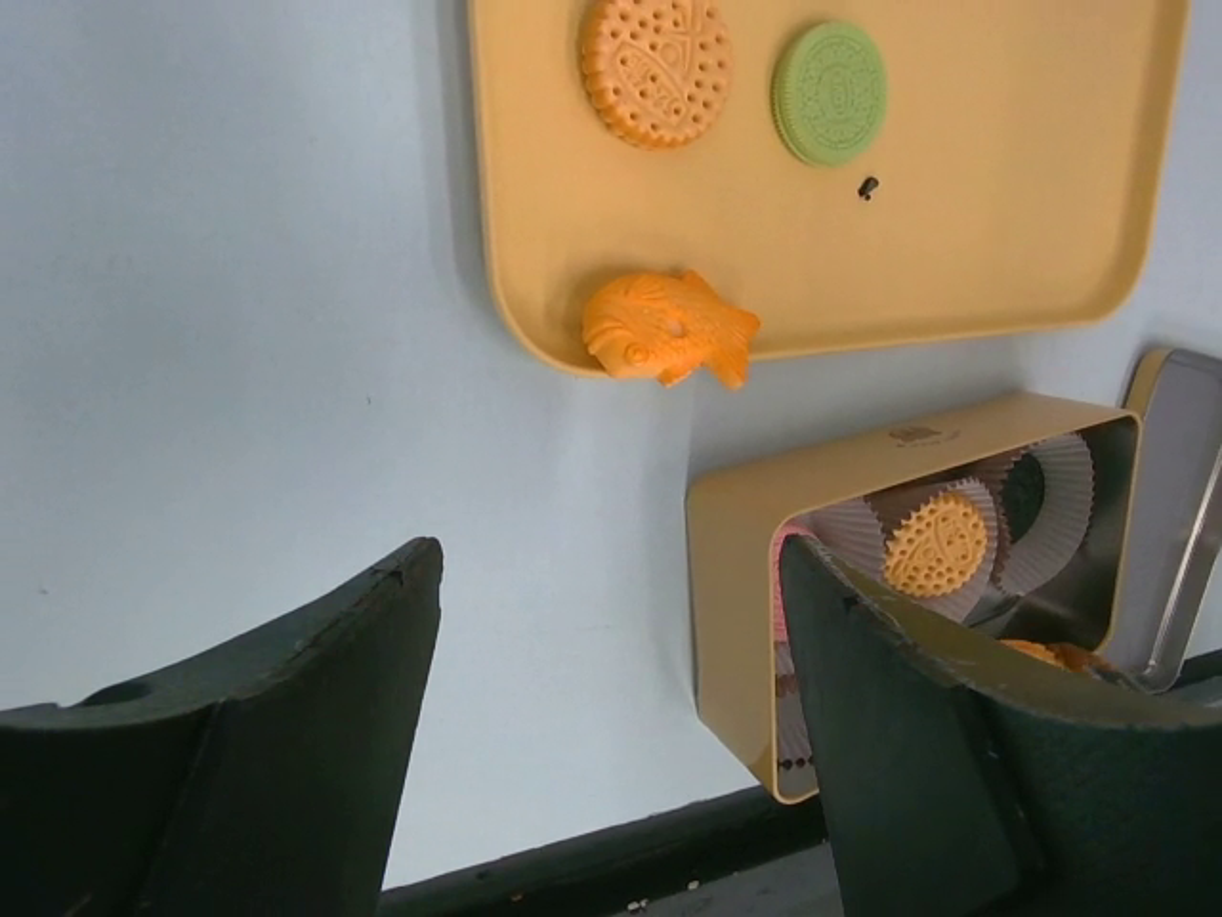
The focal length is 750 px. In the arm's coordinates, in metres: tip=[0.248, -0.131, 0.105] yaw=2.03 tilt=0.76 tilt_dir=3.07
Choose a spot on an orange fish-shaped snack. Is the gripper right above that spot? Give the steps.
Orange fish-shaped snack: at (655, 325)
Going straight down, the gripper lands at: (478, 455)
Offset right in the image ≈ 0.048 m
Offset up in the image ≈ 0.040 m
Image right, in the arm's axes = (cos(yaw), sin(yaw)) = (cos(2.03), sin(2.03)) = (-0.443, 0.896)
Image up, in the arm's axes = (-sin(yaw), cos(yaw)) = (-0.896, -0.443)
Move = offset right · image right + offset up · image up = 0.048 · (-0.443, 0.896) + 0.040 · (-0.896, -0.443) = (-0.057, 0.025) m
Target = tip + move = (0.248, -0.131) + (-0.057, 0.025) = (0.191, -0.106) m
Distance to move = √((-0.057)² + 0.025²) = 0.062 m
Lined up (within 0.02 m)? 0.062 ≥ 0.02, so no
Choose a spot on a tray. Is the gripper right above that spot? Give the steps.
Tray: at (1016, 153)
Going straight down, the gripper lands at: (478, 455)
Offset right in the image ≈ 0.227 m
Offset up in the image ≈ 0.102 m
Image right, in the arm's axes = (cos(yaw), sin(yaw)) = (cos(2.03), sin(2.03)) = (-0.443, 0.896)
Image up, in the arm's axes = (-sin(yaw), cos(yaw)) = (-0.896, -0.443)
Move = offset right · image right + offset up · image up = 0.227 · (-0.443, 0.896) + 0.102 · (-0.896, -0.443) = (-0.192, 0.158) m
Target = tip + move = (0.248, -0.131) + (-0.192, 0.158) = (0.056, 0.027) m
Distance to move = √((-0.192)² + 0.158²) = 0.249 m
Lined up (within 0.02 m)? 0.249 ≥ 0.02, so no
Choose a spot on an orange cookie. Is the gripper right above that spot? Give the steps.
Orange cookie: at (655, 56)
Going straight down, the gripper lands at: (478, 455)
Offset right in the image ≈ 0.053 m
Offset up in the image ≈ 0.117 m
Image right, in the arm's axes = (cos(yaw), sin(yaw)) = (cos(2.03), sin(2.03)) = (-0.443, 0.896)
Image up, in the arm's axes = (-sin(yaw), cos(yaw)) = (-0.896, -0.443)
Move = offset right · image right + offset up · image up = 0.053 · (-0.443, 0.896) + 0.117 · (-0.896, -0.443) = (-0.128, -0.004) m
Target = tip + move = (0.248, -0.131) + (-0.128, -0.004) = (0.120, -0.135) m
Distance to move = √((-0.128)² + (-0.004)²) = 0.128 m
Lined up (within 0.02 m)? 0.128 ≥ 0.02, so no
